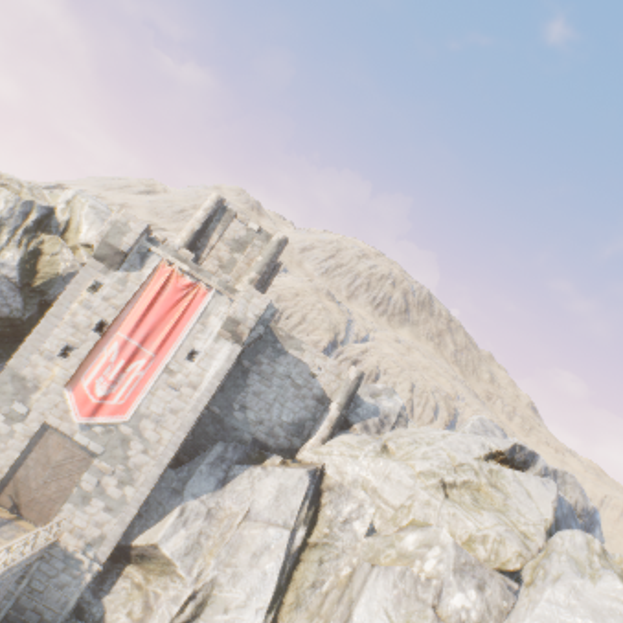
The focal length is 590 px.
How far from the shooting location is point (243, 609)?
2664 centimetres

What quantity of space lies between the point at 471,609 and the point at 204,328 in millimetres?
18004

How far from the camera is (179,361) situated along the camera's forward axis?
3080cm

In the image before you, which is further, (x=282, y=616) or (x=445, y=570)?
(x=282, y=616)

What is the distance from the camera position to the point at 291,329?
230ft

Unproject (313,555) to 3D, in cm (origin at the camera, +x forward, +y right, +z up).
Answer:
(2862, 23, -1170)

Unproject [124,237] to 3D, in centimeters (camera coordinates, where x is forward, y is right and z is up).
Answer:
(3119, -948, 378)

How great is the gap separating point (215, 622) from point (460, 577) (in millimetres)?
10824

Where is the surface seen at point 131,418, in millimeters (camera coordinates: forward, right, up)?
(29997, -8665, -5231)

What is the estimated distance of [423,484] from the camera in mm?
29450

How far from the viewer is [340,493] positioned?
101ft

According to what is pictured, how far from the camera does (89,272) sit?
102ft

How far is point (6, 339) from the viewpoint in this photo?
3232 centimetres

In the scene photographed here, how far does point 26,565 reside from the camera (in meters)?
25.6

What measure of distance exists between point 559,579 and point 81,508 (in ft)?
70.0

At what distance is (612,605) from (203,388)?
20288 millimetres

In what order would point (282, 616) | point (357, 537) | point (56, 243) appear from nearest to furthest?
point (282, 616), point (357, 537), point (56, 243)

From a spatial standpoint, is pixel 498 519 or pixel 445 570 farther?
pixel 498 519

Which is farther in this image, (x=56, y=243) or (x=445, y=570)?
(x=56, y=243)

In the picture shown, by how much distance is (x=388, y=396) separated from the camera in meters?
37.1

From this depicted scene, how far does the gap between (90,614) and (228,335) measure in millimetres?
13989

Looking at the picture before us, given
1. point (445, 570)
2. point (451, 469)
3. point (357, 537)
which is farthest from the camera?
point (451, 469)

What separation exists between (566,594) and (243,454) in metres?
17.6
